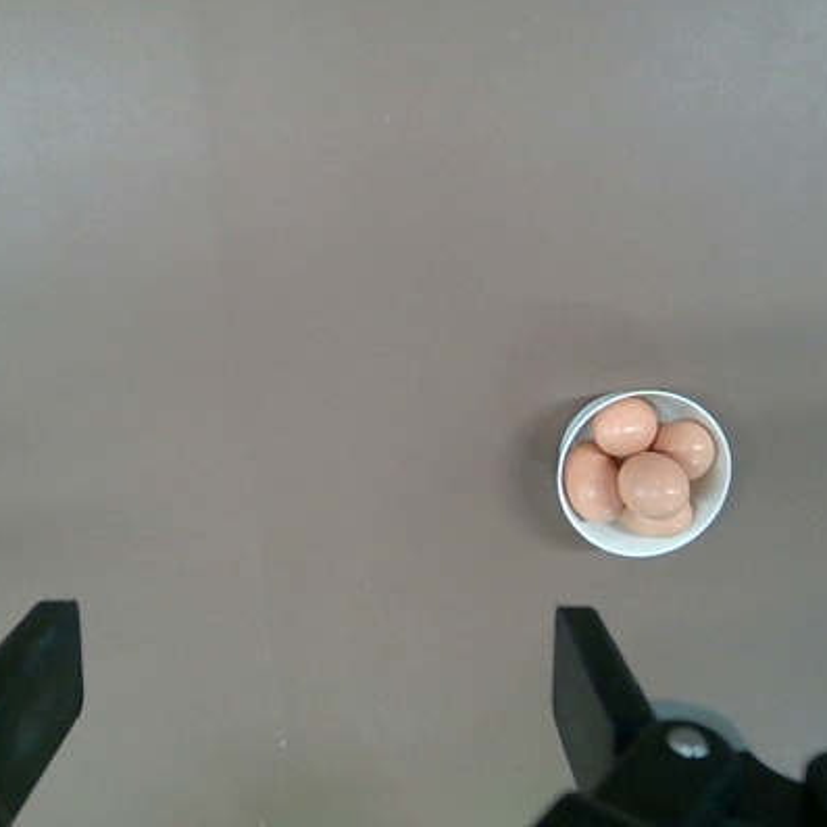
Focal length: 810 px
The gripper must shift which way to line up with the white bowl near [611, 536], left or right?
It's right for the white bowl near [611, 536].
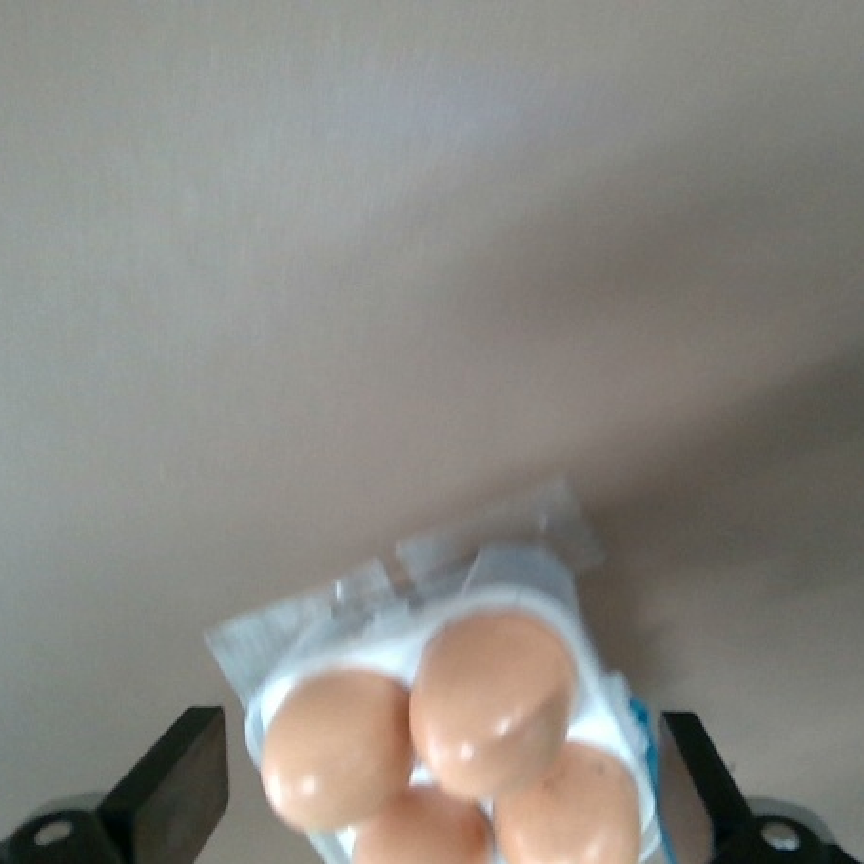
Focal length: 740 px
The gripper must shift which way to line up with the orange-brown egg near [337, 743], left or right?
It's left for the orange-brown egg near [337, 743].
